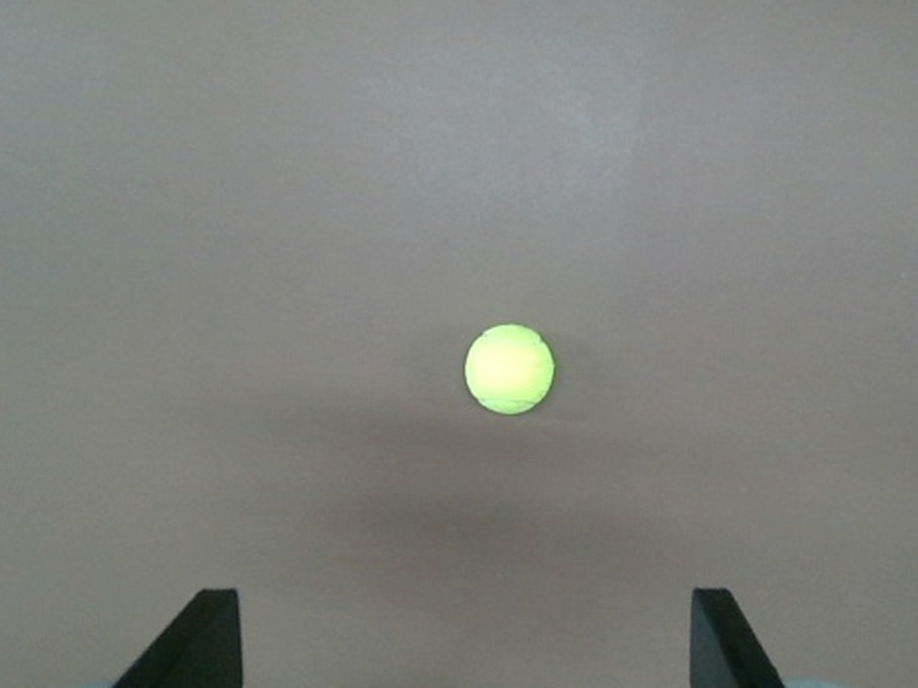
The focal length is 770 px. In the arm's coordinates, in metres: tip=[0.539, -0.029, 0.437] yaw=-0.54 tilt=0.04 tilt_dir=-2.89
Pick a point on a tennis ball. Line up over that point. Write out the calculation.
Tennis ball: pixel (507, 361)
Spot straight below the gripper: (519, 332)
Offset right in the image ≈ -0.009 m
Offset up in the image ≈ -0.020 m
Image right, in the arm's axes = (cos(yaw), sin(yaw)) = (cos(-0.54), sin(-0.54)) = (0.858, -0.514)
Image up, in the arm's axes = (-sin(yaw), cos(yaw)) = (0.514, 0.858)
Move = offset right × image right + offset up × image up = -0.009 × (0.858, -0.514) + (-0.020) × (0.514, 0.858) = (-0.018, -0.013) m
Goal = tip + move = (0.539, -0.029) + (-0.018, -0.013) = (0.521, -0.042) m
Distance to move = √((-0.018)² + (-0.013)²) = 0.022 m
Lined up before moving (within 0.02 m)? 0.022 ≥ 0.02, so no
